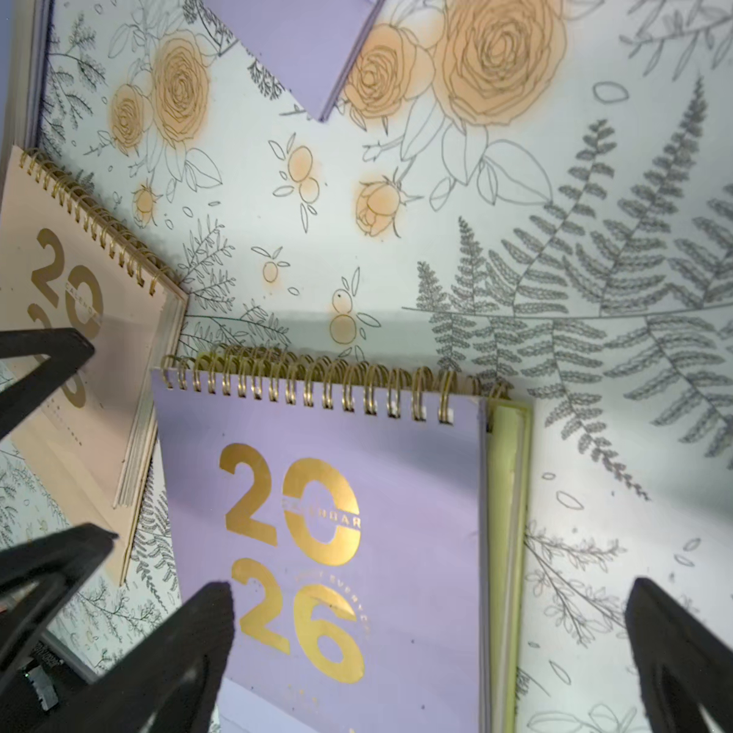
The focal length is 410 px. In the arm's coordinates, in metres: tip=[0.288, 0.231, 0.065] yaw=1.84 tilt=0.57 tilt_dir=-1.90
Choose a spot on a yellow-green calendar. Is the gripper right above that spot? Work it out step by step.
Yellow-green calendar: pixel (507, 508)
Spot straight below the gripper: (466, 548)
Gap right in the picture ≈ 0.008 m
Gap up in the picture ≈ 0.008 m
Picture right, in the arm's axes = (cos(yaw), sin(yaw)) = (cos(1.84), sin(1.84)) = (-0.266, 0.964)
Picture up, in the arm's axes = (-sin(yaw), cos(yaw)) = (-0.964, -0.266)
Move = gap right · picture right + gap up · picture up = 0.008 · (-0.266, 0.964) + 0.008 · (-0.964, -0.266) = (-0.010, 0.006) m
New position = tip + move = (0.288, 0.231) + (-0.010, 0.006) = (0.278, 0.237) m
Length of the move = √((-0.010)² + 0.006²) = 0.012 m
Lined up (within 0.02 m)? 0.012 < 0.02, so yes
